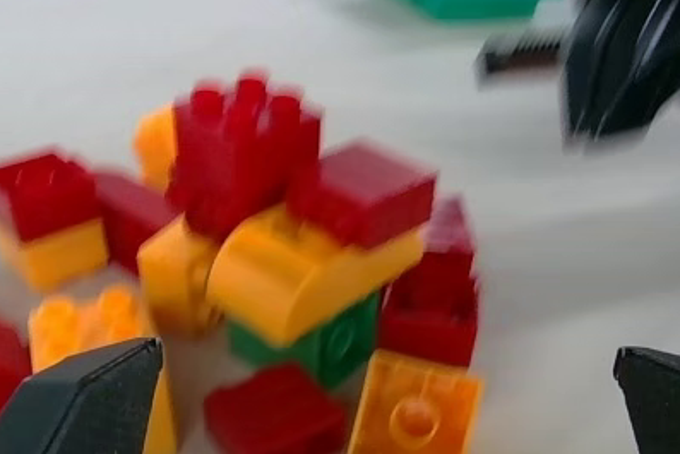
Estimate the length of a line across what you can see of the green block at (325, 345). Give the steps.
Physical size ≈ 4.3 cm
Opposite edges: (245, 361), (374, 336)
Size in pixels = √((374 - 245)² + (361 - 336)²) = 131 px
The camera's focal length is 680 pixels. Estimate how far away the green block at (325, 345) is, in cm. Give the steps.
Depth = focal length × physical size / size in pixels = 680 × 4.3 / 131 = 22.3 cm
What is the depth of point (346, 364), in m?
0.219
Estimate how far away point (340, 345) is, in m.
0.209
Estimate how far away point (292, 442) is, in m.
0.183
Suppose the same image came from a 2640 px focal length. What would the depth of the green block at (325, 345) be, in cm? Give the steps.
Depth = focal length × physical size / size in pixels = 2640 × 4.3 / 131 = 86.7 cm
